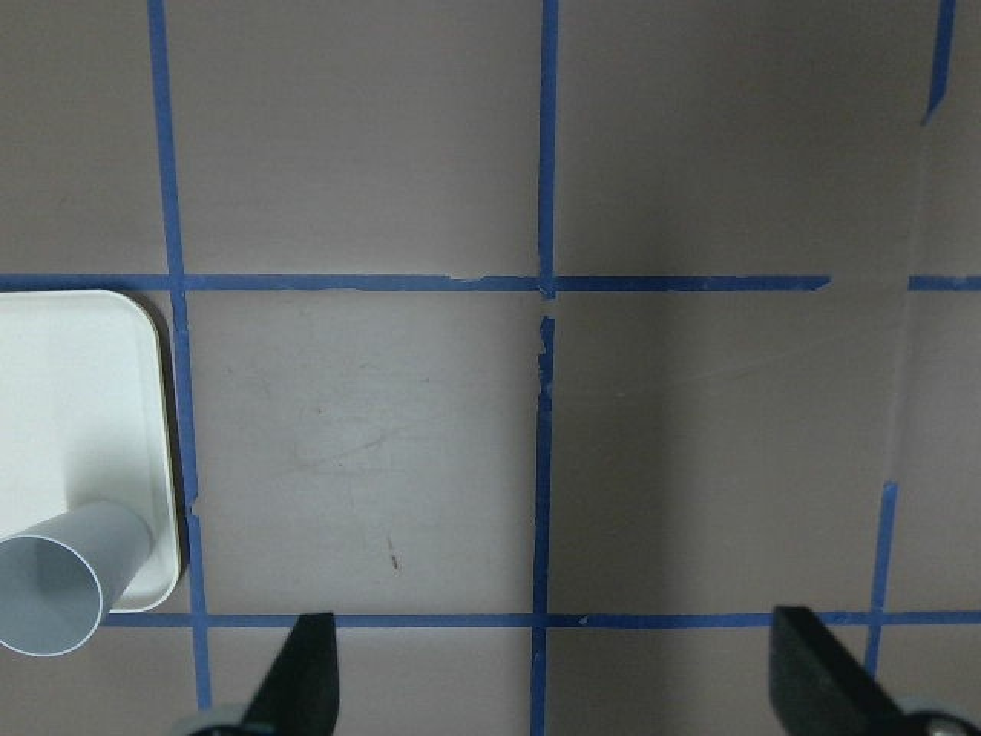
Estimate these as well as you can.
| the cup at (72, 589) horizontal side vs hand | left |
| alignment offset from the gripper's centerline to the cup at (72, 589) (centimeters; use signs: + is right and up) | [-28.9, -11.8] |
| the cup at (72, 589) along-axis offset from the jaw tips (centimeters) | 28.7 |
